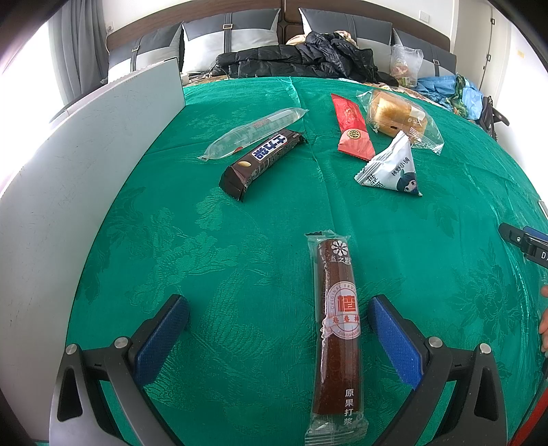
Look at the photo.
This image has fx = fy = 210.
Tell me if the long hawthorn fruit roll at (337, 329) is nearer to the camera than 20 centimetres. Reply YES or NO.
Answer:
YES
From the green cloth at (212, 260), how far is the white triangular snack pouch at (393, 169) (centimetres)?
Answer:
Looks like 15.5 centimetres.
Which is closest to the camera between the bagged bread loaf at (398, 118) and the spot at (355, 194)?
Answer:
The spot at (355, 194) is nearer.
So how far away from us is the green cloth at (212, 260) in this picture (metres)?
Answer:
About 0.128 metres.
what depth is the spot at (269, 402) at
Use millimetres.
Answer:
I'd say 80 millimetres.
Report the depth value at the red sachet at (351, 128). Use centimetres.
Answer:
Around 19.1 centimetres.
